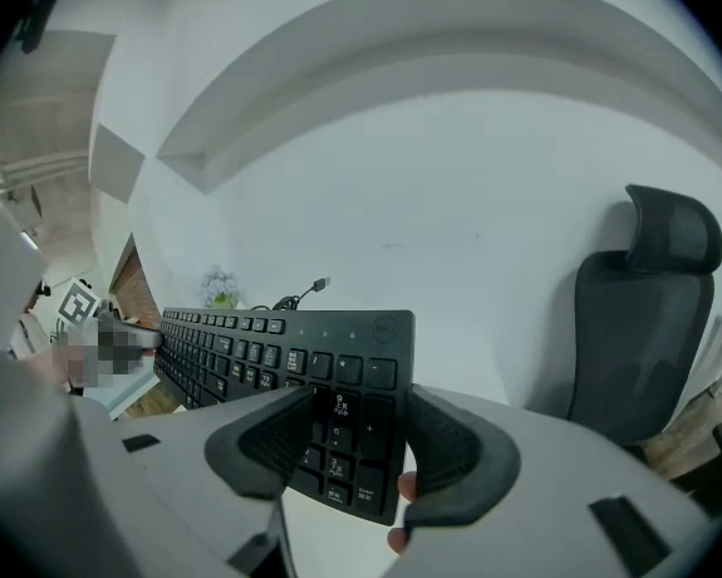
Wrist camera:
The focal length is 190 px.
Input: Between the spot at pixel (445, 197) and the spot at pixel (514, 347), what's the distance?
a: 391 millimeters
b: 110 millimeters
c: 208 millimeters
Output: a: 391 millimeters
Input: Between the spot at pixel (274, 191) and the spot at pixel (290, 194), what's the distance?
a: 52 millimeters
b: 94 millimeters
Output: a: 52 millimeters
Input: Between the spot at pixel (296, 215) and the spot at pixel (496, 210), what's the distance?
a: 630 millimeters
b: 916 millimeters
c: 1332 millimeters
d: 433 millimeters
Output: d: 433 millimeters
